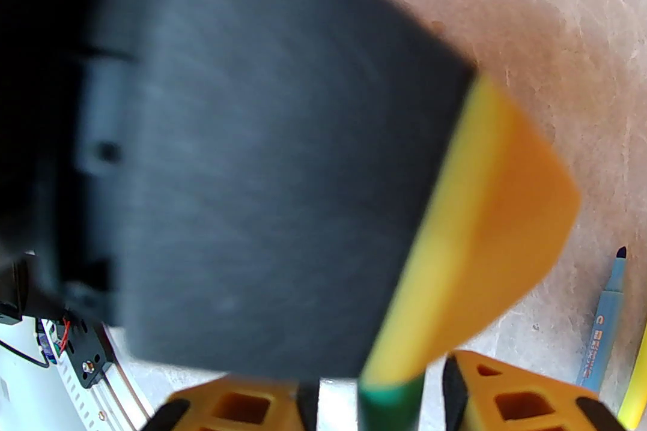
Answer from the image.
Query: If this photo were flipped top-to-bottom, on which side would the blue pen @ x=611, y=301 appear, right or left?
Result: Right.
Query: Swiping the blue pen @ x=611, y=301 toward the gripper: right or left, from the camera's view?
Result: Left.
